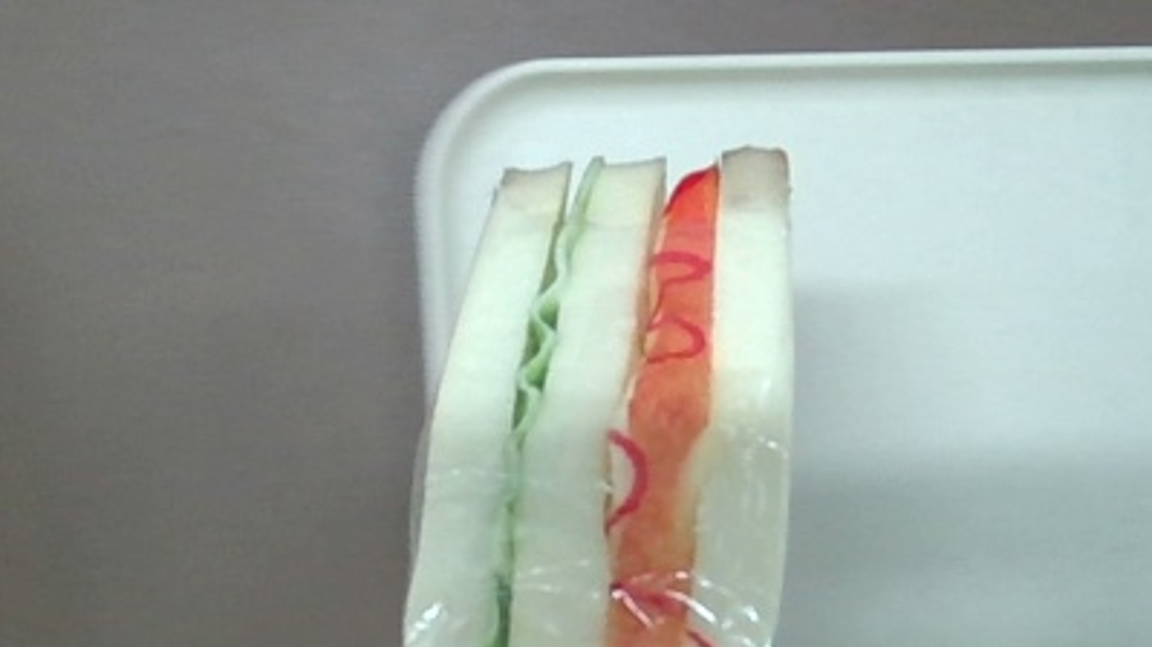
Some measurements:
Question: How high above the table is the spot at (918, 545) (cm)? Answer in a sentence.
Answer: Relative to the table, the height of the spot at (918, 545) is 0.0 cm.

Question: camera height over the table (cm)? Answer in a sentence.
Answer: The lens's height over the table is 30.6 cm.

